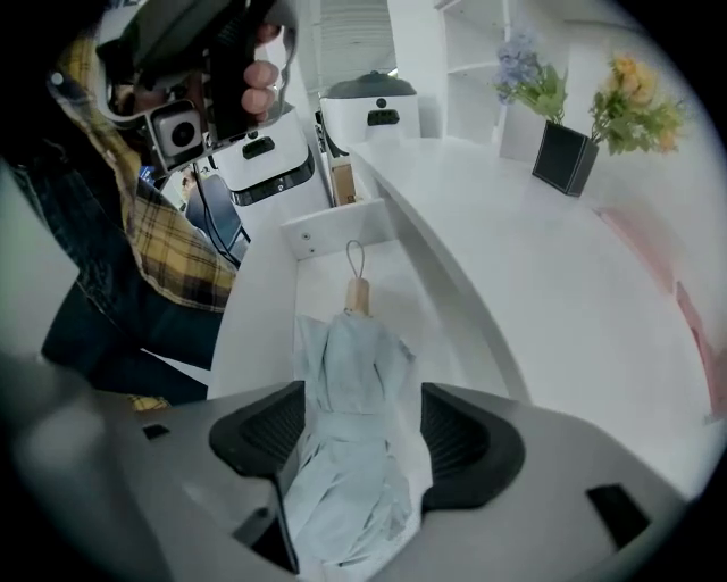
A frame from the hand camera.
Tell me the distance from the viewpoint to pixel (260,264). I need it in inches. Digits only. Answer: 8
What's the range from the camera to pixel (317,231), in inches? Digits only. Answer: 11
Is distance camera to pixel (264,318) smaller than 3 inches? Answer: no
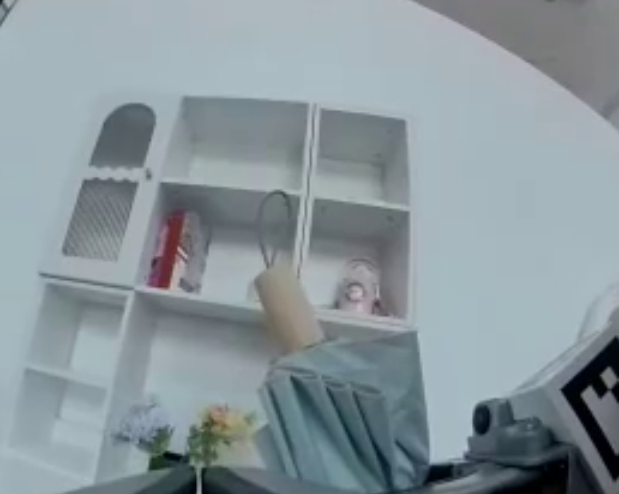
Tell me the distance from the viewpoint to pixel (313,161). I need it in inches. Digits only. Answer: 39
What's the range from the camera to the umbrella seen at (356,413), in inches? Digits only. Answer: 7
Is distance camera to pixel (509,176) smaller than 20 inches? Answer: no
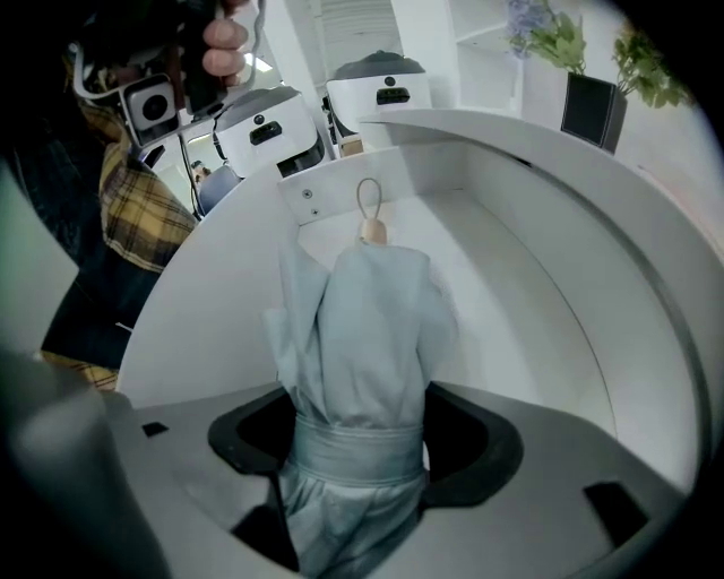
Tell me the distance from the viewpoint to pixel (256,153). I need it in inches. Digits only. Answer: 25
What's the range from the camera to pixel (251,252), in inches? Digits only. Answer: 6
Is distance camera to the open white drawer seen at (515,284) smaller than 2 inches? Answer: no
